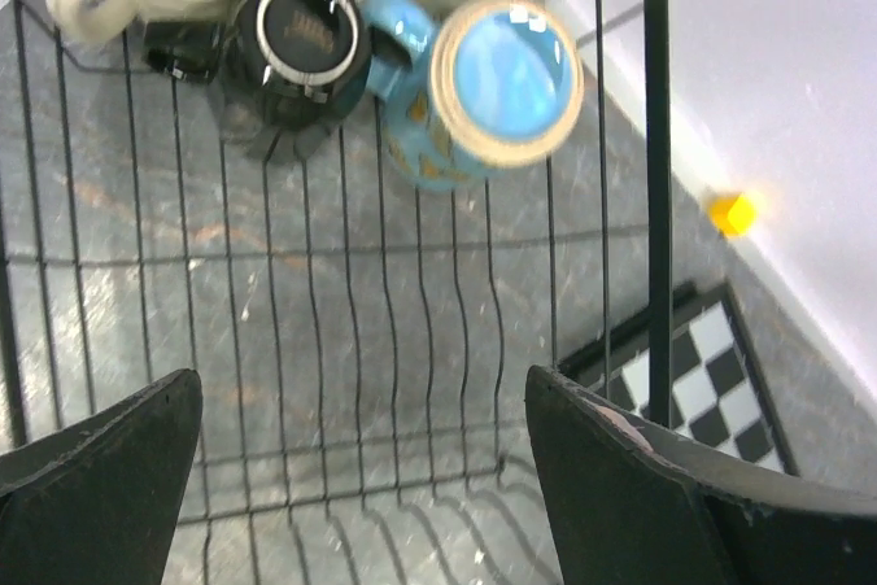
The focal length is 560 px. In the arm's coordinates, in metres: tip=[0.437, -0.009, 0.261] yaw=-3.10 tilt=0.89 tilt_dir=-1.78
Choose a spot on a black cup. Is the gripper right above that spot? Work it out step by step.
Black cup: pixel (300, 52)
Spot straight below the gripper: (261, 331)
Gap right in the image ~ 0.005 m
Gap up in the image ~ 0.135 m
Image right, in the arm's axes = (cos(yaw), sin(yaw)) = (cos(-3.10), sin(-3.10)) = (-0.999, -0.042)
Image up, in the arm's axes = (-sin(yaw), cos(yaw)) = (0.042, -0.999)
Move = gap right * image right + gap up * image up = 0.005 * (-0.999, -0.042) + 0.135 * (0.042, -0.999) = (0.001, -0.135) m
Target = tip + move = (0.437, -0.009) + (0.001, -0.135) = (0.438, -0.144) m
Distance to move = sqrt(0.001**2 + (-0.135)**2) = 0.135 m
Lined up (within 0.02 m)? 0.135 >= 0.02, so no
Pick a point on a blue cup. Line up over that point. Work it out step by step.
Blue cup: pixel (484, 91)
Spot straight below the gripper: (261, 331)
Gap right in the image ~ 0.095 m
Gap up in the image ~ 0.124 m
Image right, in the arm's axes = (cos(yaw), sin(yaw)) = (cos(-3.10), sin(-3.10)) = (-0.999, -0.042)
Image up, in the arm's axes = (-sin(yaw), cos(yaw)) = (0.042, -0.999)
Move = gap right * image right + gap up * image up = 0.095 * (-0.999, -0.042) + 0.124 * (0.042, -0.999) = (-0.090, -0.128) m
Target = tip + move = (0.437, -0.009) + (-0.090, -0.128) = (0.347, -0.137) m
Distance to move = sqrt((-0.090)**2 + (-0.128)**2) = 0.156 m
Lined up already (within 0.02 m)? 0.156 >= 0.02, so no
